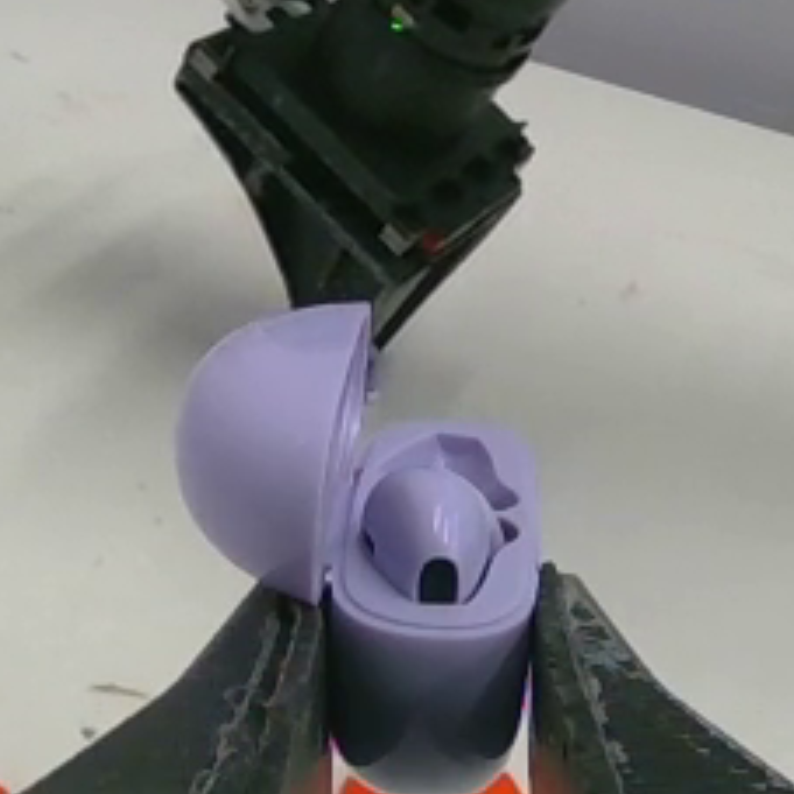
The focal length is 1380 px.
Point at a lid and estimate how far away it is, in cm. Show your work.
Position in the image: (271, 410)
Edges: (242, 564), (292, 314)
Apparent span = √((292 − 242)² + (564 − 314)²) = 255 px
Physical span ≈ 2.6 cm
Depth = focal length × physical span ÷ apparent span = 1380 × 2.6 ÷ 255 = 14.1 cm
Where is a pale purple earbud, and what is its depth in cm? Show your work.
Position in the image: (424, 519)
Edges: (365, 502), (487, 563)
Apparent span = √((487 − 365)² + (563 − 502)²) = 136 px
Physical span ≈ 1.3 cm
Depth = focal length × physical span ÷ apparent span = 1380 × 1.3 ÷ 136 = 13.2 cm
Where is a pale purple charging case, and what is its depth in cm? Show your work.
Position in the image: (285, 491)
Edges: (261, 324), (517, 733)
Apparent span = √((517 − 261)² + (733 − 324)²) = 483 px
Physical span ≈ 4.8 cm
Depth = focal length × physical span ÷ apparent span = 1380 × 4.8 ÷ 483 = 13.7 cm
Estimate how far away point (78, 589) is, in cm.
40.6
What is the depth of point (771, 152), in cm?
70.1
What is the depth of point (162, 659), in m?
0.388
